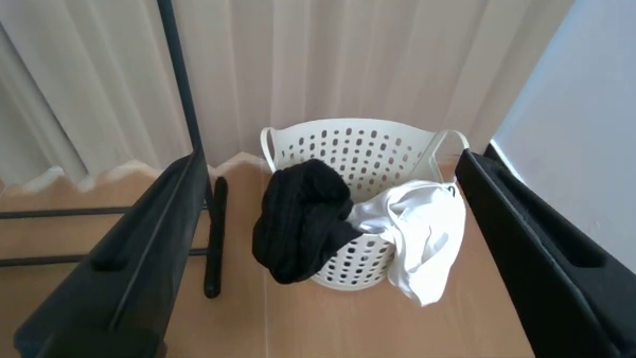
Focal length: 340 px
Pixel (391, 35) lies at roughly 929 millimetres from the camera.
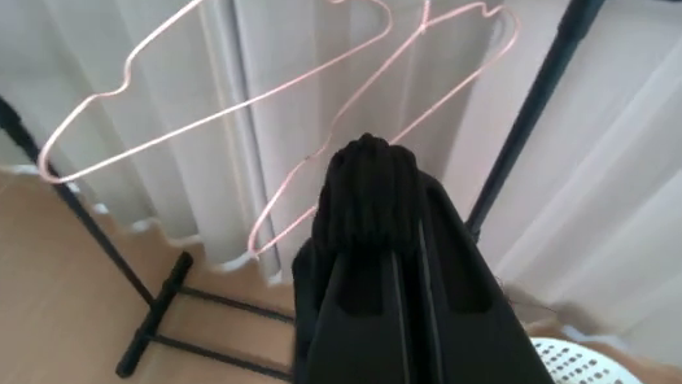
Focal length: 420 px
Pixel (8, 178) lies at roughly 1650 millimetres from the camera.
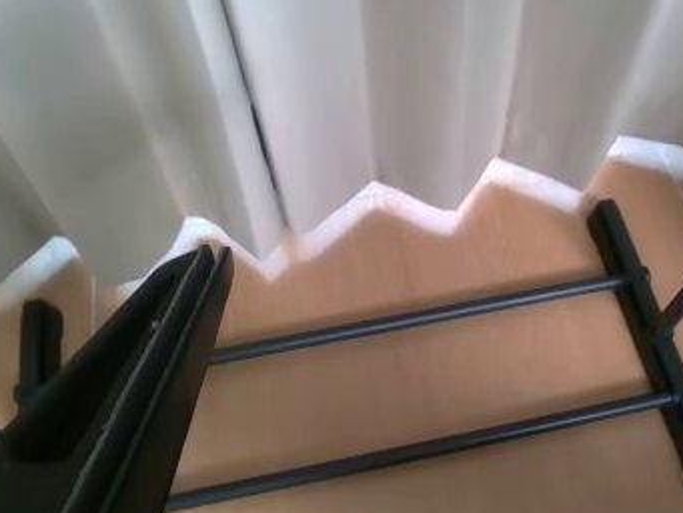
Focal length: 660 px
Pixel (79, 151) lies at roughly 705 millimetres from the camera.
